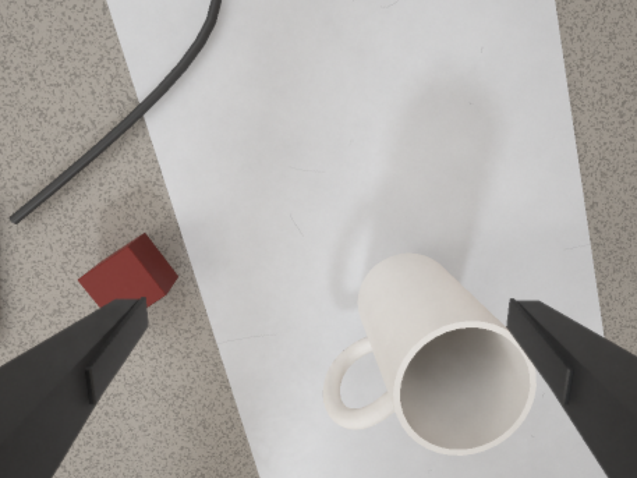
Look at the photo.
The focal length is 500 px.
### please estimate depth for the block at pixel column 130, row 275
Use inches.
Looks like 11.5 in.

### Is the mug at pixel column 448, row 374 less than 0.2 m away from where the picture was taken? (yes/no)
No

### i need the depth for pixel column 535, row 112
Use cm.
Roughly 31.9 cm from the viewpoint.

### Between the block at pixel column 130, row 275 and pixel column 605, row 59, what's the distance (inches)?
12.8 in

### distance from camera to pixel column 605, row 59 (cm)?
Estimated at 31.6 cm.

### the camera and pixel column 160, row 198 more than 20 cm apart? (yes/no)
Yes

